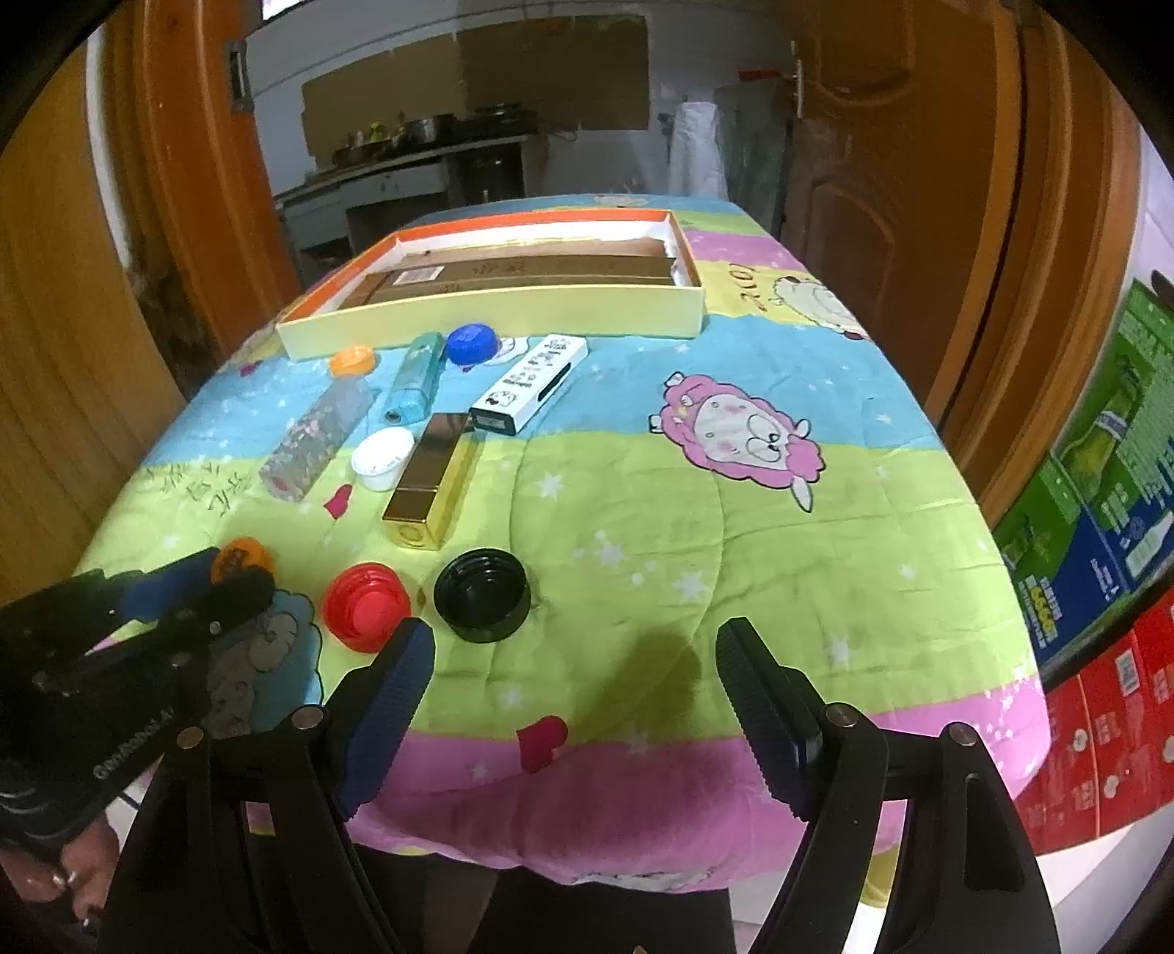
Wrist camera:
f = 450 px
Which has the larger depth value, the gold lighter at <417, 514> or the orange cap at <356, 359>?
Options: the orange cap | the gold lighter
the orange cap
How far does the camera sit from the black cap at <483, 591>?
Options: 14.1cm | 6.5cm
14.1cm
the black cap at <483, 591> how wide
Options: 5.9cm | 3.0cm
3.0cm
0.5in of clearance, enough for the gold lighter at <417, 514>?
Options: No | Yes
No
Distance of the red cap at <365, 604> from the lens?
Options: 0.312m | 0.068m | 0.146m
0.146m
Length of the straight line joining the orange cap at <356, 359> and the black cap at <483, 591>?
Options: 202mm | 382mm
202mm
